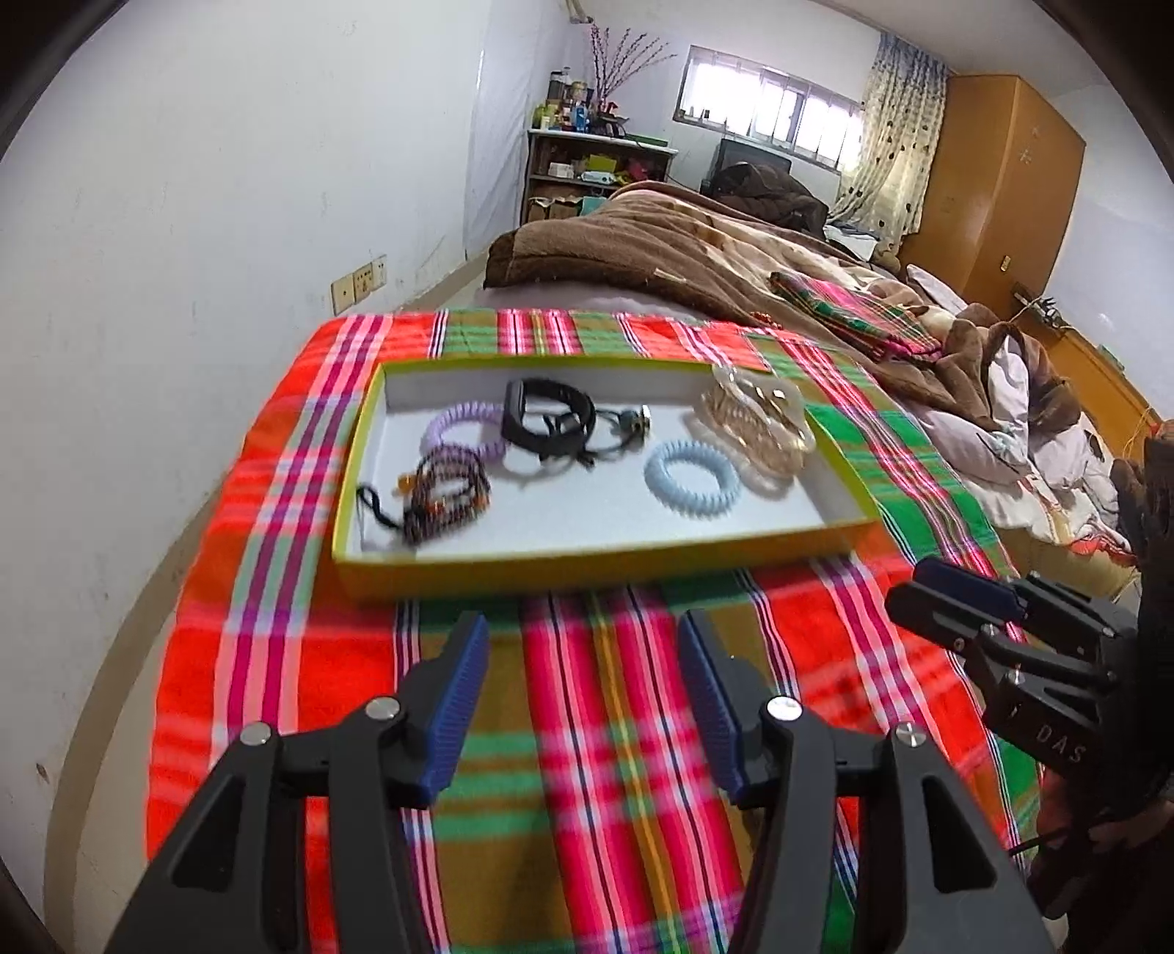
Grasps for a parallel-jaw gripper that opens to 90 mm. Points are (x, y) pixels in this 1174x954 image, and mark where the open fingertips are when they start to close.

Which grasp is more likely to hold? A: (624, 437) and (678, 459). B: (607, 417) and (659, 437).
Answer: B

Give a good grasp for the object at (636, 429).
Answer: [[605, 426], [657, 429]]

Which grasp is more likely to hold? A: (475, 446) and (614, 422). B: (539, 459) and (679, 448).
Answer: A

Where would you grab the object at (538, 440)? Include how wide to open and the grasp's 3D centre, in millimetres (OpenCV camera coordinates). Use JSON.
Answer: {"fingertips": [[486, 418], [610, 434]], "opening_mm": 74, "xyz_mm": [-19, -46, 263]}

